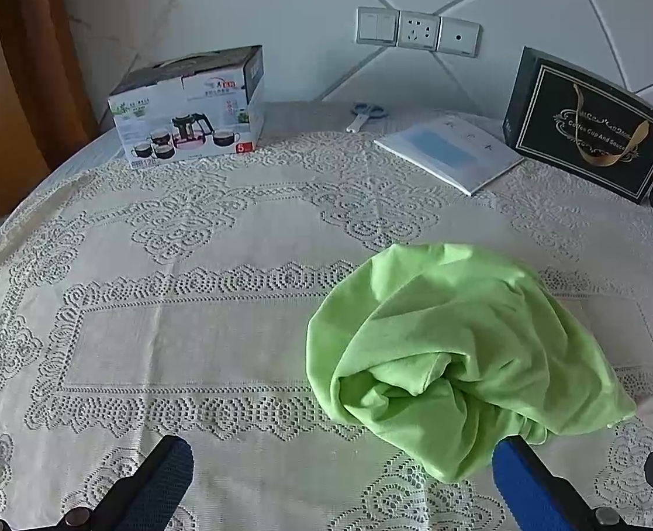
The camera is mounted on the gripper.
The photo places the spot at (35, 368) at a depth of 11.3 inches.
The spot at (421, 194) appears at a camera distance of 17.2 inches.
The segment joining the spot at (421, 194) and the spot at (508, 396) has a length of 11.2 inches.
Depth-wise, of the spot at (292, 177) and the spot at (170, 357), the nearer is the spot at (170, 357).
The extra depth of the spot at (295, 307) over the spot at (508, 396) is 4.3 inches.
